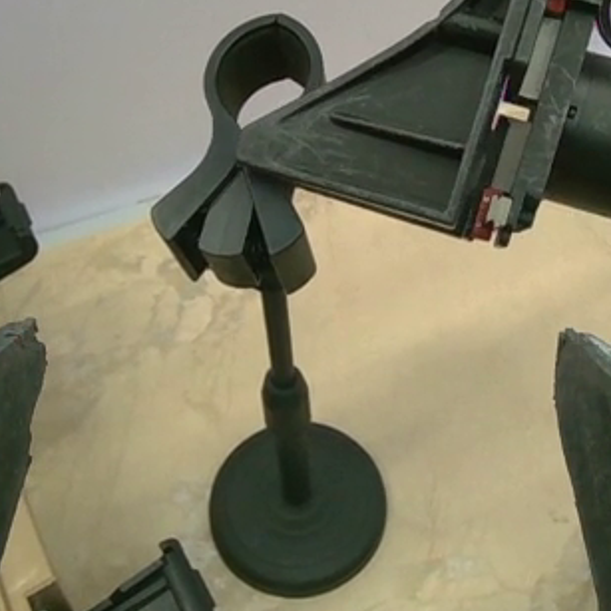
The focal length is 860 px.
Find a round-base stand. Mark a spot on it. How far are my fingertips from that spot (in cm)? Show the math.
Where the fingertips would meet: at (299, 347), depth ≈ 14.8 cm
Round-base stand: at (293, 548), depth ≈ 50.6 cm
Ahead = object depth − fingertip depth = 50.6 − 14.8 = 35.8 cm
Right of the fingertips ≈ -2.3 cm
Down from the fingertips ≈ 17.8 cm
Distance = √(ahead² + right² + down²) = √(35.8² + (-2.3)² + 17.8²) = 40.0 cm
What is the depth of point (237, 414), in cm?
58.2
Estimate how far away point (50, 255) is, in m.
0.68
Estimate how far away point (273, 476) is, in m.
0.53
